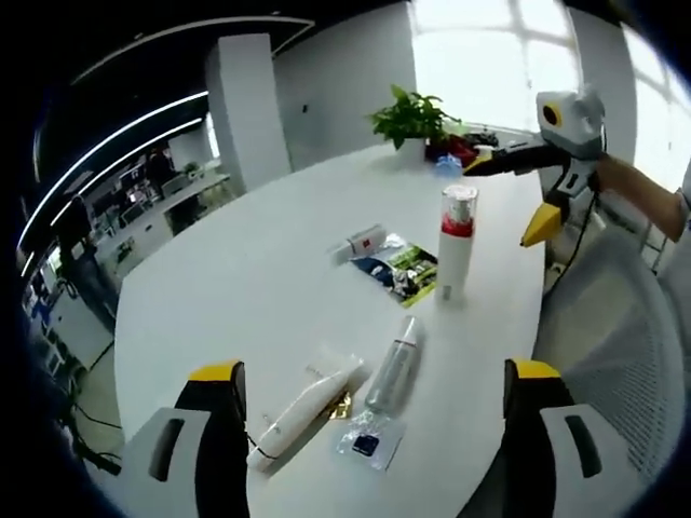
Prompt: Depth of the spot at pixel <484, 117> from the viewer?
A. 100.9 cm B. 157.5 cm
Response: B.

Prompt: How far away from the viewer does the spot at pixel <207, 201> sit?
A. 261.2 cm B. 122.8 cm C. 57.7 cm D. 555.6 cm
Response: A.

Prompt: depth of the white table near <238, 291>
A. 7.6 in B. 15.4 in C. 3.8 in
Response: B.

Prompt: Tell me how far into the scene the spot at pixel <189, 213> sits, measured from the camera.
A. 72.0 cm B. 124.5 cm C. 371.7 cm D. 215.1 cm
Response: D.

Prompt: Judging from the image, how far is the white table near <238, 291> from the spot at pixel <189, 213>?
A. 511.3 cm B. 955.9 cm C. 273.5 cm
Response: C.

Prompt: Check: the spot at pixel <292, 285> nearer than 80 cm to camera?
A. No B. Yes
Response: B.

